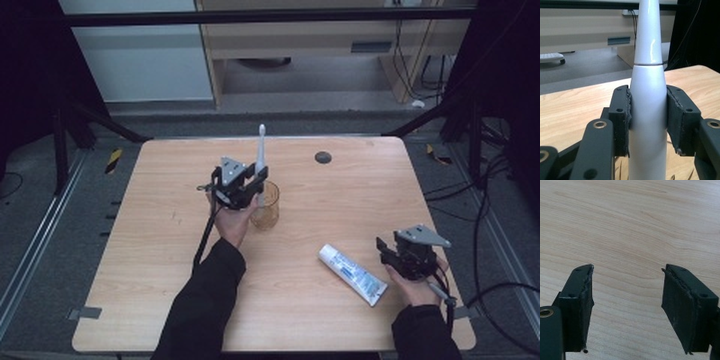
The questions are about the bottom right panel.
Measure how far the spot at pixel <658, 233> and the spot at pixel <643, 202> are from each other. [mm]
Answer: 60 mm
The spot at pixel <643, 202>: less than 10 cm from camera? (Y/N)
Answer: N
